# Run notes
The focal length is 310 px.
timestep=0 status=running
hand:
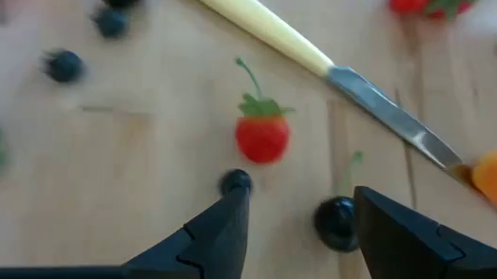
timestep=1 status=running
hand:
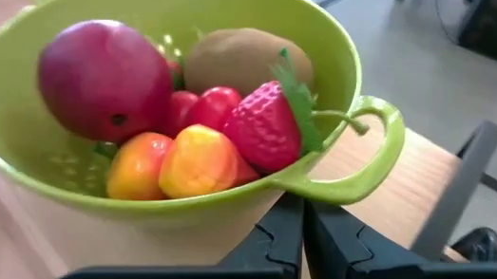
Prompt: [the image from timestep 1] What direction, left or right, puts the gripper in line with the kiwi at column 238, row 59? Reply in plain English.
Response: To grasp the kiwi at column 238, row 59, the jaws have to slide left.

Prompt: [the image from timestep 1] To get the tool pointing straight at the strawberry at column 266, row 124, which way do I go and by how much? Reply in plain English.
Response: To aim the arm at the strawberry at column 266, row 124, jog it 1.5 cm to the left and 2.3 cm up.

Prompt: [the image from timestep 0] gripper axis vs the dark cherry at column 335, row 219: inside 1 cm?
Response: No

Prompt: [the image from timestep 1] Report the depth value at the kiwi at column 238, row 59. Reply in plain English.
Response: From where the picture was taken, the kiwi at column 238, row 59 is about 15.9 cm away.

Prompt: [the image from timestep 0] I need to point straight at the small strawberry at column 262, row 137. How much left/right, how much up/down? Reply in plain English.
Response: The lateral and vertical move bringing the gripper in line with the small strawberry at column 262, row 137 is 1.7 cm to the left and 1.3 cm up.

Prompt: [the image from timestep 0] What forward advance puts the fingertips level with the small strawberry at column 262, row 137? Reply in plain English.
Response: The remaining forward travel before the fingers are even with the small strawberry at column 262, row 137 is 3.7 cm.

